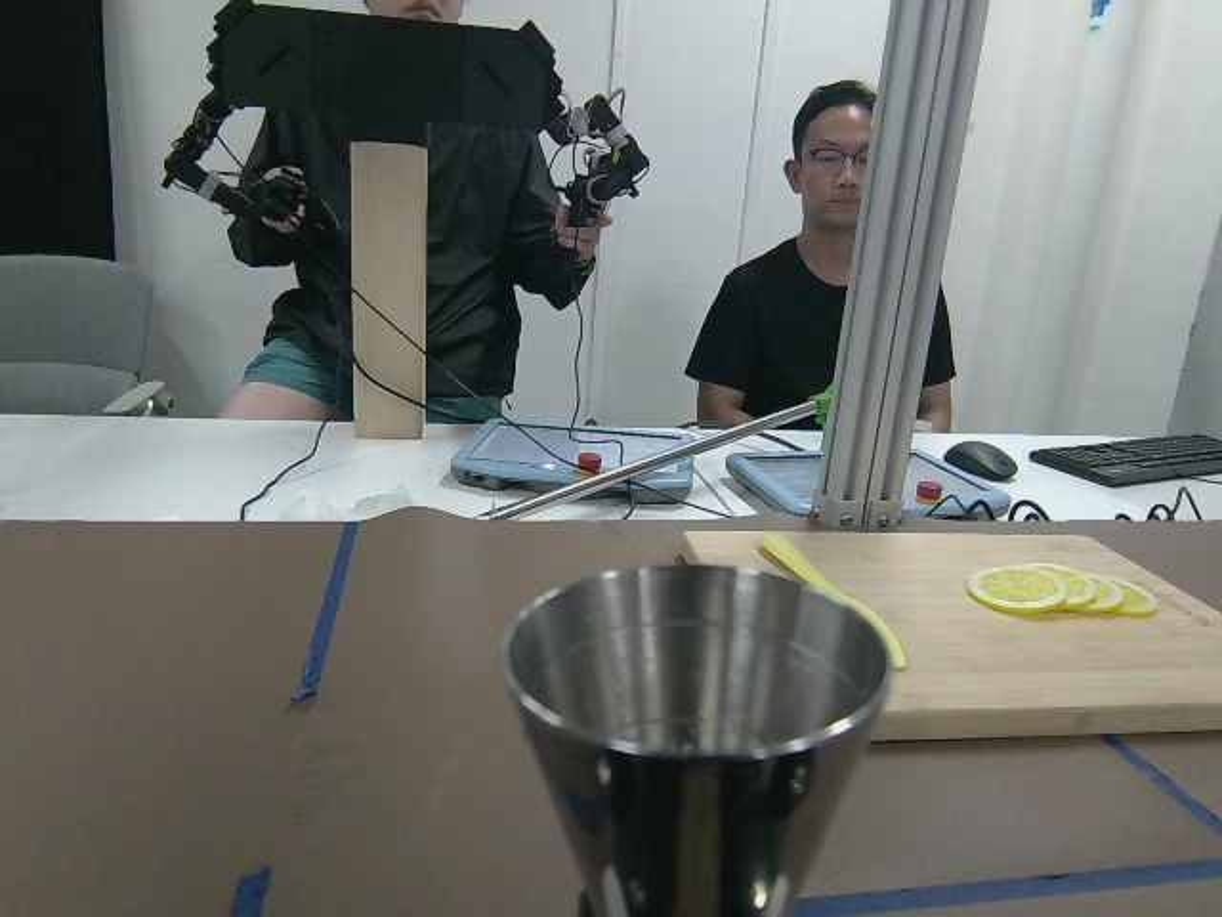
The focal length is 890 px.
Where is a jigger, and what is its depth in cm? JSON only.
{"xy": [701, 702], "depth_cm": 15.3}
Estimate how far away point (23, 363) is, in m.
2.065
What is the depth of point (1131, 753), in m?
0.439
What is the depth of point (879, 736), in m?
0.430
